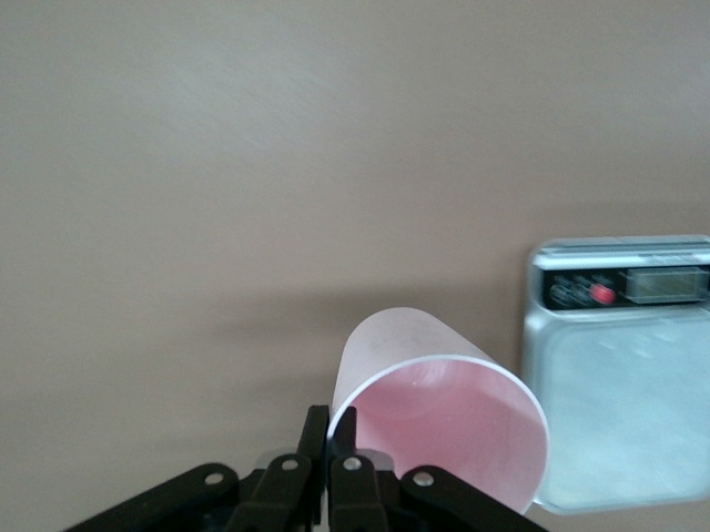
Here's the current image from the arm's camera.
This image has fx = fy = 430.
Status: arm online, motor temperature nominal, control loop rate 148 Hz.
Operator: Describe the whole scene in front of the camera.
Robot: A black gripper reaches in from the bottom of the picture towards a tilted cup with a pink inside. To the right is a silver digital scale with a small display and a red button. Behind them is a plain beige surface.
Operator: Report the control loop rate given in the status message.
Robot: The control loop rate is 148 Hz.
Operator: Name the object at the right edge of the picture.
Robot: It is a silver digital scale.
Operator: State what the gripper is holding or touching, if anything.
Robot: The rim of a cup.
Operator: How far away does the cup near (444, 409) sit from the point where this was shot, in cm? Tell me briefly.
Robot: Close to 20.9 cm.
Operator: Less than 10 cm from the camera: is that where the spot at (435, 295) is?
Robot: no
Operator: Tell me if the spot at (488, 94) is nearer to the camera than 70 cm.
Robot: yes
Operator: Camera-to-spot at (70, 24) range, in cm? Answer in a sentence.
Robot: It's about 24.9 cm away.
